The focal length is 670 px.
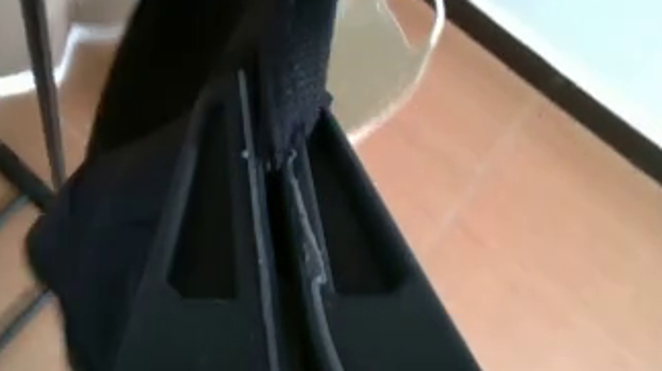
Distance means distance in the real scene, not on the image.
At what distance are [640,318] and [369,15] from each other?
0.83m

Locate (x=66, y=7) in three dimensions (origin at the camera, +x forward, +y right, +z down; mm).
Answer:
(1178, -494, -334)

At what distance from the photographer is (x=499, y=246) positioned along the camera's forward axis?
1466 mm

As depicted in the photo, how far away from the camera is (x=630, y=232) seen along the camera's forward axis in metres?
1.57

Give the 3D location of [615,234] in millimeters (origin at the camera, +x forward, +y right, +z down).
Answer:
(1562, 591, 99)

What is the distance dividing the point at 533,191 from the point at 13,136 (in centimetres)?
109.5

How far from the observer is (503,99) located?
1.61 m

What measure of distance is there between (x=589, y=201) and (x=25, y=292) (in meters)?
1.18

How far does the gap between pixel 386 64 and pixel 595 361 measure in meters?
0.72

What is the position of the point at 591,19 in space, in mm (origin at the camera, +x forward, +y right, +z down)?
(1462, 524, -344)

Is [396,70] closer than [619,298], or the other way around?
[396,70]

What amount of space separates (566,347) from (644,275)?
0.840ft

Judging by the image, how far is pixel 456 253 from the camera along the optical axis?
1.43 metres

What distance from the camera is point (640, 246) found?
5.136 feet

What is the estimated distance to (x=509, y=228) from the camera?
1487mm

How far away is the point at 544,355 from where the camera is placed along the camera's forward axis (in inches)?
55.45

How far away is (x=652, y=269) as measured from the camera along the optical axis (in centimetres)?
155.4

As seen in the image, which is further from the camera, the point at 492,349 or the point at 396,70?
the point at 492,349

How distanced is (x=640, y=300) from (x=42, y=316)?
1186 mm

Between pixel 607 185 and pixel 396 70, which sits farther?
pixel 607 185

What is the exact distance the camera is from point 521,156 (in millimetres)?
1564
